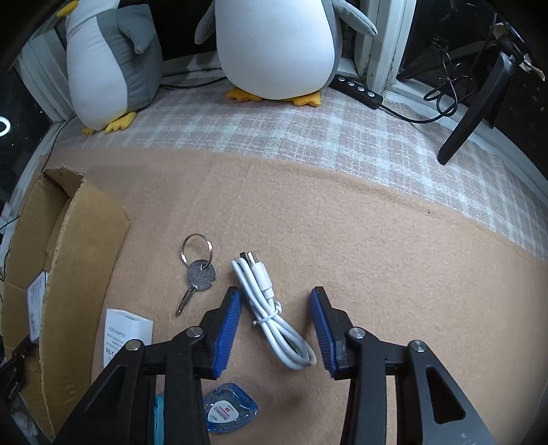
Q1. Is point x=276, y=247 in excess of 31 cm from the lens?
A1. No

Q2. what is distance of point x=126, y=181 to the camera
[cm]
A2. 17.1 cm

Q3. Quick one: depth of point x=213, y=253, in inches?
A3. 5.5 in

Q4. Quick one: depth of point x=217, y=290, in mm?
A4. 131 mm

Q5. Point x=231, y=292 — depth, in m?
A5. 0.113 m

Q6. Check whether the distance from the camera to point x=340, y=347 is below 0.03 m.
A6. No

